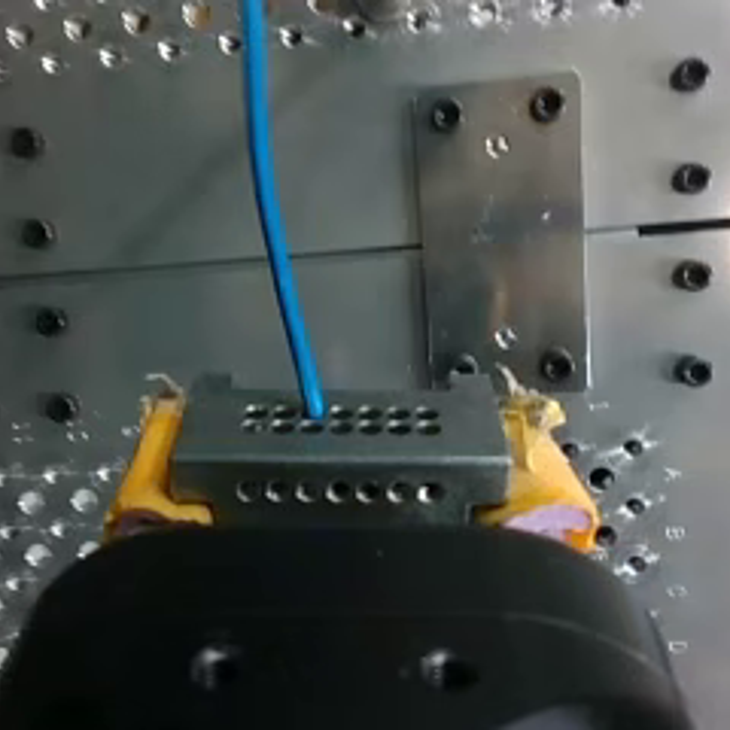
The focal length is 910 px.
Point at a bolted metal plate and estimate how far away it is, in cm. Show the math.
Location: (500, 129)
Endpoints: (497, 82), (505, 368)
Size in pixels = √((505 − 497)² + (368 − 82)²) = 286 px
Actual size ≈ 8.9 cm
Distance from the camera = focal length × actual size / size in pixels = 910 × 8.9 / 286 = 28.3 cm
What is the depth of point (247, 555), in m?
0.085
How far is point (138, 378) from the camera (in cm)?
31.8
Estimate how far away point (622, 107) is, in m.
0.281
